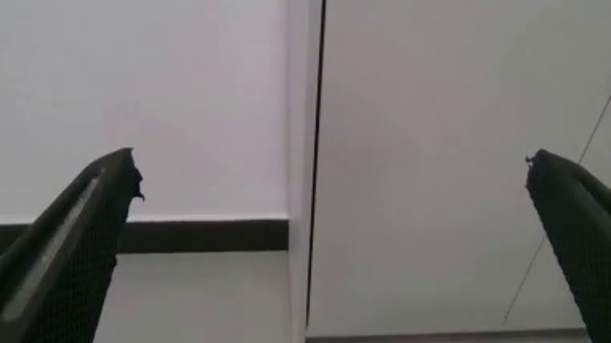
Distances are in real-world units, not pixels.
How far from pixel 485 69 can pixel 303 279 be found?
306mm

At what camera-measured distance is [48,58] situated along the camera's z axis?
0.725 meters

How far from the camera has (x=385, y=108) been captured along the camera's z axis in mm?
471

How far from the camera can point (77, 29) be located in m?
0.705

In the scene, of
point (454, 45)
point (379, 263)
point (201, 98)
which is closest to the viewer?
point (454, 45)

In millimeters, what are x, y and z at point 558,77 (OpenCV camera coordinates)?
(226, -84, 471)

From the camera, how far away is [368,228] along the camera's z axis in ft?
1.854

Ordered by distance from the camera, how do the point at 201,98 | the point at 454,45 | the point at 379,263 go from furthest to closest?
the point at 201,98 → the point at 379,263 → the point at 454,45

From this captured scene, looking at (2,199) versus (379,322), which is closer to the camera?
(379,322)

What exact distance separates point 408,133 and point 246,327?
514mm

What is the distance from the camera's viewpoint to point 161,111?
31.11 inches

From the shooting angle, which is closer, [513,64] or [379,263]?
[513,64]

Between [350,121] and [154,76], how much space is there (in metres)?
0.393

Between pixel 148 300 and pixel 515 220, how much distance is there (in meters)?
0.615

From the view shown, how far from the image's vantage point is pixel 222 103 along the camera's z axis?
791mm

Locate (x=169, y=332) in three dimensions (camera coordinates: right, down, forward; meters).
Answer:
(-0.227, 0.268, 0.848)

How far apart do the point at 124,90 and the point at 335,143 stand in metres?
0.414

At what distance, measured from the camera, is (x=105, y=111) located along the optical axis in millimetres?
782

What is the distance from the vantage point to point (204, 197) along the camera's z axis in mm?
900

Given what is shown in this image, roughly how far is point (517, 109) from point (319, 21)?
210mm

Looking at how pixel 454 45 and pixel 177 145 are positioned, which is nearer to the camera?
pixel 454 45

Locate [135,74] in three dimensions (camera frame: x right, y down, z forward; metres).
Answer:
(-0.248, -0.141, 0.751)

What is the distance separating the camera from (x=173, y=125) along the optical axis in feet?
2.650
